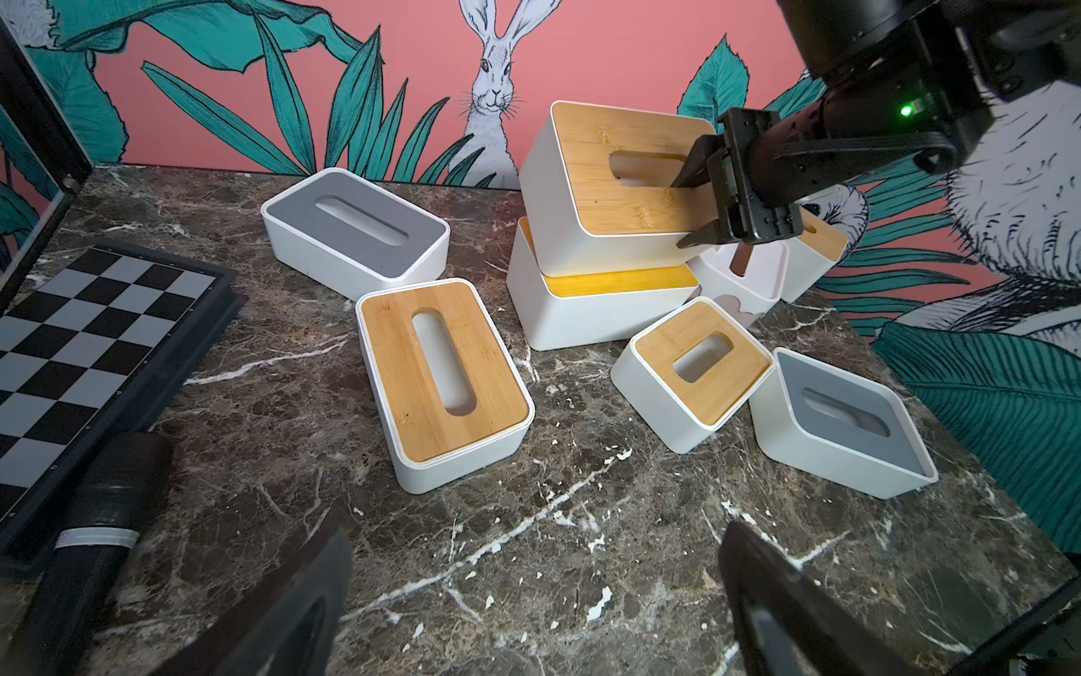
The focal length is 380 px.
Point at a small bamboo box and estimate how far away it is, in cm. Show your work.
Pixel: (452, 397)
Edges: (375, 398), (512, 361)
Apparent size = √((512 - 375)² + (398 - 361)²) = 142 px
Real size ≈ 12.5 cm
Distance from the camera = focal length · real size / apparent size = 380 · 12.5 / 142 = 33.5 cm
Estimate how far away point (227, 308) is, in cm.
38.3
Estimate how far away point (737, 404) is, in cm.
40.7
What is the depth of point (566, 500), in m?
0.363
